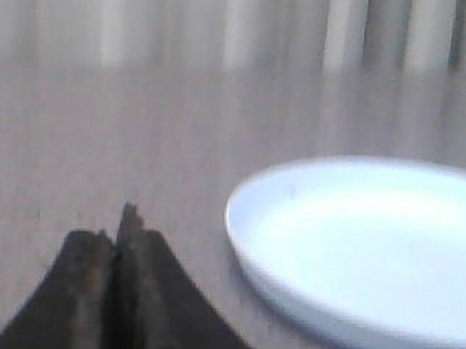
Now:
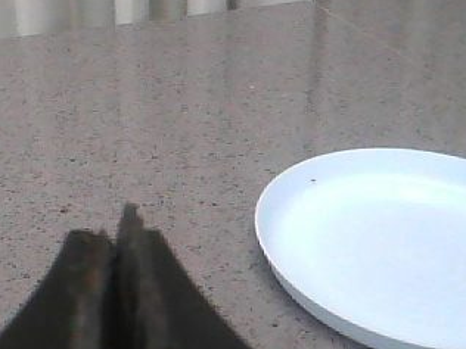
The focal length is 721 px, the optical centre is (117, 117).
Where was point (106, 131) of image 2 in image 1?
[313, 142]
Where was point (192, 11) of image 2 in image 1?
[407, 70]
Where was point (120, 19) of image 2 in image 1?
[328, 68]
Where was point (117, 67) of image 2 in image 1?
[324, 99]
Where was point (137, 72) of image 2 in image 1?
[347, 105]
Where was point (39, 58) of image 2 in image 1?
[242, 85]
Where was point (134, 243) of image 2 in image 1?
on the gripper
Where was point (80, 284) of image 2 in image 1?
on the gripper
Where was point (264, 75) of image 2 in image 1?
out of view
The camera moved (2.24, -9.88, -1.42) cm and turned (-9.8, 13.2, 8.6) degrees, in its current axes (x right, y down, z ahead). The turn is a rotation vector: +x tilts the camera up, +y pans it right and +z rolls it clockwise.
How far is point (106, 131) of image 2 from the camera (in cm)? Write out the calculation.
Same point in image 1: (313, 142)
Lens distortion: small
Corrected for the turn = (313, 142) rotated by (9.8, -13.2, -8.6) degrees = (136, 3)
Parallax in y = 3 - 131 = -128 px
Pixels from centre = 3 - 117 = -114 px
Depth = (focal length × move down - pixels from centre × move ahead) / parallax = (721 × (-9.88) - (-114) × (-1.42)) / (-128) = (-7123.48 - 161.88) / (-128) = -7285.36 / (-128) = 56.9 cm
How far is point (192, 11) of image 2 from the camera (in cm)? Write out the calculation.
Same point in image 1: (407, 70)
Lens distortion: small
Corrected for the turn = (407, 70) rotated by (9.8, -13.2, -8.6) degrees = (215, -80)
Parallax in y = -80 - 11 = -91 px
Pixels from centre = -80 - 117 = -197 px
Depth = (focal length × move down - pixels from centre × move ahead) / parallax = (721 × (-9.88) - (-197) × (-1.42)) / (-91) = (-7123.48 - 279.74) / (-91) = -7403.22 / (-91) = 81.4 cm
